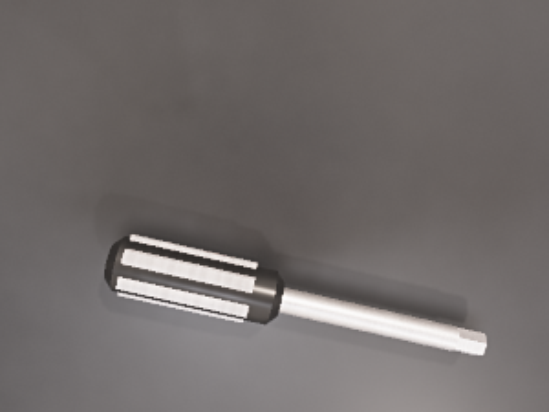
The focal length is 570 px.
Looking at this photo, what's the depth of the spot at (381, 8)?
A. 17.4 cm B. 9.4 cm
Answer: A
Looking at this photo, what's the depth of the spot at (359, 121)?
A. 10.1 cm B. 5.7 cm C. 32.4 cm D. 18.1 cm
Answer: D
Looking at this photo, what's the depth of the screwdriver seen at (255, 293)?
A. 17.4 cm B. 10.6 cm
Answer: A
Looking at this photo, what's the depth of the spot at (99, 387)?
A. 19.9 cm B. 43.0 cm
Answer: A
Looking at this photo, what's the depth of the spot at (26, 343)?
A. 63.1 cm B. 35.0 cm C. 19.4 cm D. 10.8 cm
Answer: C
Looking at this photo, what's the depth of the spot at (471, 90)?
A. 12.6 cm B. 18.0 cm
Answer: B
